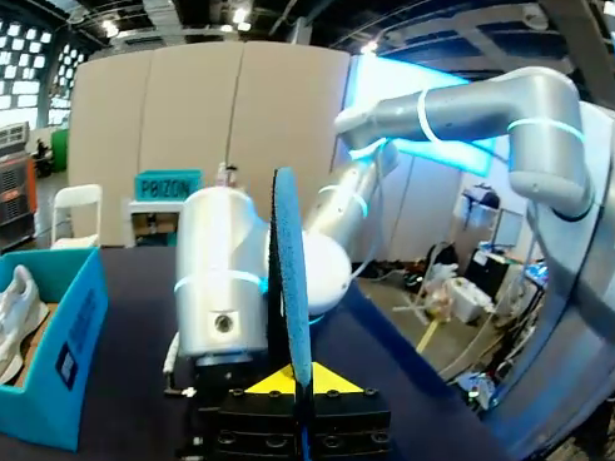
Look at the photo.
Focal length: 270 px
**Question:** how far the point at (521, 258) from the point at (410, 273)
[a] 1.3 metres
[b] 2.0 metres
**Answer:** a

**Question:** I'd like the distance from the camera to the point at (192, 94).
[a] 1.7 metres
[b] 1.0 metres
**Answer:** a

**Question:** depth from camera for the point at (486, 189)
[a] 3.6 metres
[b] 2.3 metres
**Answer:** b

